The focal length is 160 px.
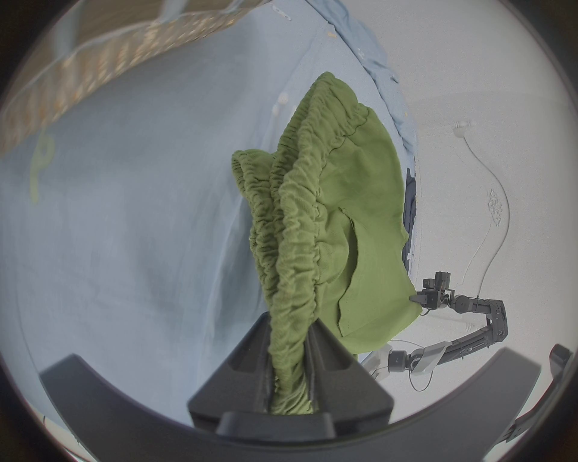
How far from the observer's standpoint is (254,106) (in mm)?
103

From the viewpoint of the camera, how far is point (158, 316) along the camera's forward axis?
0.069m

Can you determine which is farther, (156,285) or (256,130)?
(256,130)

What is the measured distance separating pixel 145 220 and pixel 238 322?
0.094 m

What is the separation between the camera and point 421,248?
790 millimetres

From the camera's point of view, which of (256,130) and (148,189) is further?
(256,130)

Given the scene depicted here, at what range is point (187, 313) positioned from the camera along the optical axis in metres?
0.081

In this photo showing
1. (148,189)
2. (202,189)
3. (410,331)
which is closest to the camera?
(148,189)

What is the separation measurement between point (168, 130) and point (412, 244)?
1.113m

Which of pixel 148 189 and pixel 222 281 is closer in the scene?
pixel 148 189

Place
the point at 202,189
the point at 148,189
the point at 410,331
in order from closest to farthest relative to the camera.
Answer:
the point at 148,189, the point at 202,189, the point at 410,331

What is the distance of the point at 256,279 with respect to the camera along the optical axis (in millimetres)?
115

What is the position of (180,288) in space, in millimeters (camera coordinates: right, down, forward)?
(-65, 34, 79)

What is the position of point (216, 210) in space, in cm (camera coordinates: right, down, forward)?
(-4.6, -1.3, 9.3)

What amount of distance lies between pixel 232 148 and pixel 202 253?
0.073m

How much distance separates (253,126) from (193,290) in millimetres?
124

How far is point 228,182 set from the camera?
0.318 ft

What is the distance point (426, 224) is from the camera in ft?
2.607

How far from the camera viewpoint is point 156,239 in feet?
0.231

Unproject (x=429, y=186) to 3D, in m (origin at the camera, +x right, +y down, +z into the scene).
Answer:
(0.966, -0.306, 0.815)

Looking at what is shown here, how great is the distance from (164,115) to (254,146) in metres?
0.066

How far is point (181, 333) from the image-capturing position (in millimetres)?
77
